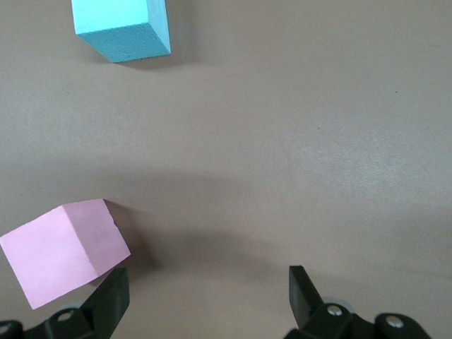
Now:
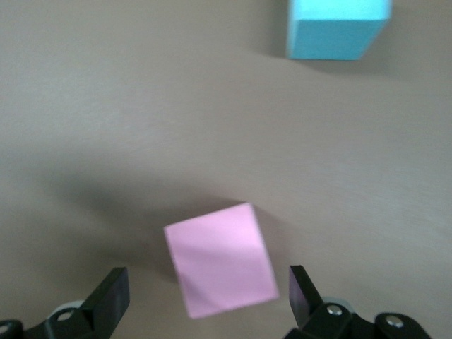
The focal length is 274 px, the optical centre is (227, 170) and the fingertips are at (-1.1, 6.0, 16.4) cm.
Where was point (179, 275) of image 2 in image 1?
[16, 275]
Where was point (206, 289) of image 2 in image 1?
[41, 282]
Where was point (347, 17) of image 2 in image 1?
[117, 25]
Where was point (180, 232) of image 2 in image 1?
[11, 240]
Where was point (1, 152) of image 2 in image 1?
out of view
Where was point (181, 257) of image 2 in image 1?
[15, 260]
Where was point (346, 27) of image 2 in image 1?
[125, 33]
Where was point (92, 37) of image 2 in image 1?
out of view
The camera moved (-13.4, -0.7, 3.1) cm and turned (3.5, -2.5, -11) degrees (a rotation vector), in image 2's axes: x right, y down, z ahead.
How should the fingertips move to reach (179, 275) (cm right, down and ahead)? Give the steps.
In image 1: (16, 275)
Lens distortion: small
With the camera's turn undone = (16, 275) rotated by (-3.5, 2.5, 11) degrees = (13, 250)
Shift in x = 13 - 179 = -166 px
Pixels from centre = 13 - 227 = -214 px
Depth = (focal length * move right - pixels from centre * move ahead) / shift = (274 * (-13.4) - (-214) * 3.1) / (-166) = (-3671.6 - (-663.4)) / (-166) = -3008.2 / (-166) = 18.1 cm
Right of the camera = (x - centre x) * depth / focal length = (179 - 227) * 18.1 / 274 = -3.2 cm
Down from the camera = (y - centre y) * depth / focal length = (275 - 170) * 18.1 / 274 = 6.9 cm
From the fingertips = (right, down, depth) - fingertips = (-3.2, 6.9, 18.1) - (-1.1, 6.0, 16.4) = (-2.1, 0.9, 1.7) cm
Between the fingers? no
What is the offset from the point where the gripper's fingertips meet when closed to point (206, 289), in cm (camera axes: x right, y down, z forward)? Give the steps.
In image 1: (41, 282)
Lens distortion: small
With the camera's turn undone = (41, 282) rotated by (-3.5, 2.5, 11) degrees = (35, 262)
Shift in x = 35 - 206 = -171 px
Pixels from centre = 35 - 227 = -192 px
Depth = (focal length * move right - pixels from centre * move ahead) / shift = (274 * (-13.4) - (-192) * 3.1) / (-171) = (-3671.6 - (-595.2)) / (-171) = -3076.4 / (-171) = 18.0 cm
Right of the camera = (x - centre x) * depth / focal length = (206 - 227) * 18.0 / 274 = -1.4 cm
Down from the camera = (y - centre y) * depth / focal length = (289 - 170) * 18.0 / 274 = 7.8 cm
From the fingertips = (right, down, depth) - fingertips = (-1.4, 7.8, 18.0) - (-1.1, 6.0, 16.4) = (-0.3, 1.8, 1.6) cm
Between the fingers? no
